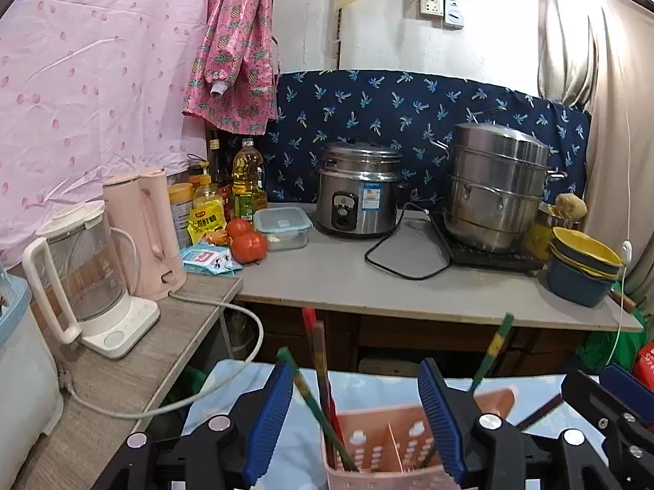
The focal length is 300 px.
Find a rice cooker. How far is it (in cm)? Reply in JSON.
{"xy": [359, 177], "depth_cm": 74.3}
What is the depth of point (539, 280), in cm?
72.2
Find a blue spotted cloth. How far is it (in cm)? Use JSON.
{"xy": [397, 110], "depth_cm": 87.6}
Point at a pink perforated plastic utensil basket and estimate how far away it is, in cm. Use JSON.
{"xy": [389, 441], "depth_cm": 26.6}
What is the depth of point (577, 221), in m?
0.745
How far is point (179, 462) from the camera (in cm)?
6.2
